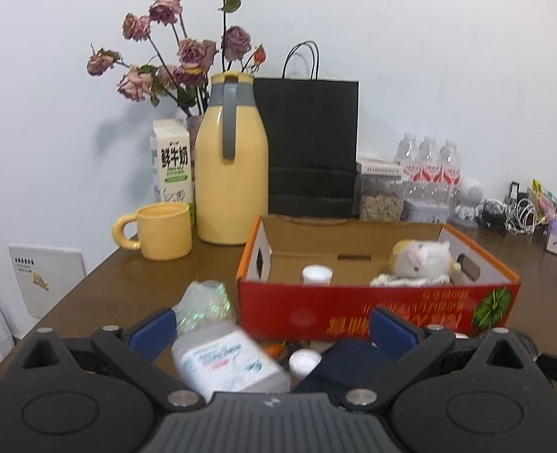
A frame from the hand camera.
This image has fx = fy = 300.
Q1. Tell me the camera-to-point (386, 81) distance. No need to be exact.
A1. 69cm

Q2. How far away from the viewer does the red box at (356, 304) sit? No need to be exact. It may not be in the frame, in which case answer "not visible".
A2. 28cm

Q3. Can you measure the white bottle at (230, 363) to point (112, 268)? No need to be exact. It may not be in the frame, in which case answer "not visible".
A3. 33cm

